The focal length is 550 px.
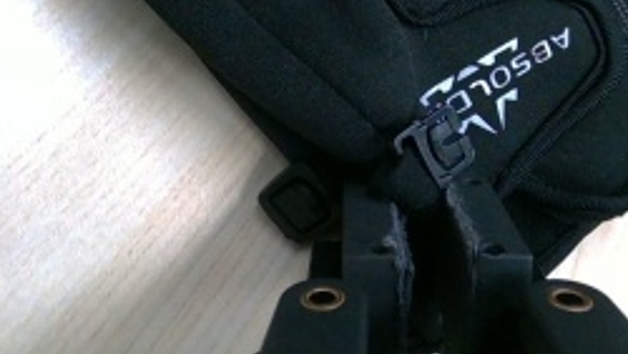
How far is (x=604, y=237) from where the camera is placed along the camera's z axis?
5.72 inches

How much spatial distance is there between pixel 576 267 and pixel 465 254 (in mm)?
78

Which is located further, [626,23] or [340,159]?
[626,23]

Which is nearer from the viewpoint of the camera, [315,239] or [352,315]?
[352,315]

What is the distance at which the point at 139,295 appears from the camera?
98 mm

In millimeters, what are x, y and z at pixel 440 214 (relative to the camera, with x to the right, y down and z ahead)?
(20, 6, 86)

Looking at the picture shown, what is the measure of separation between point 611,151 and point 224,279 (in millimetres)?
82

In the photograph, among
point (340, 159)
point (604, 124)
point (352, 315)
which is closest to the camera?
point (352, 315)

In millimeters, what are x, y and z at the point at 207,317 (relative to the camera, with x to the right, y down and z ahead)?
(-19, 26, 102)

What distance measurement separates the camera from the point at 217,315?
4.03 inches

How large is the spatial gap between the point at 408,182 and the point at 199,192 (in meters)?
0.04

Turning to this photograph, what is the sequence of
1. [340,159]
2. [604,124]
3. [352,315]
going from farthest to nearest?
[604,124] → [340,159] → [352,315]

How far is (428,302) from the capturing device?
0.294 ft

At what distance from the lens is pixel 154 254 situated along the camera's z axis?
101mm

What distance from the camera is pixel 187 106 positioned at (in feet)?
0.36

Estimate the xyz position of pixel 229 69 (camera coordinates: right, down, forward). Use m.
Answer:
(-0.012, -0.016, 0.082)

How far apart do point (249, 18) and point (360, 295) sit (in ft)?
0.14

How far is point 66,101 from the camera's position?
0.10 metres

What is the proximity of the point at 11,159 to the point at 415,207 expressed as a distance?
68 mm

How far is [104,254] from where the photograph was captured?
9.8 centimetres

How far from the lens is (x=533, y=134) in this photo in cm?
9.9

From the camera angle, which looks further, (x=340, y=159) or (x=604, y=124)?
(x=604, y=124)
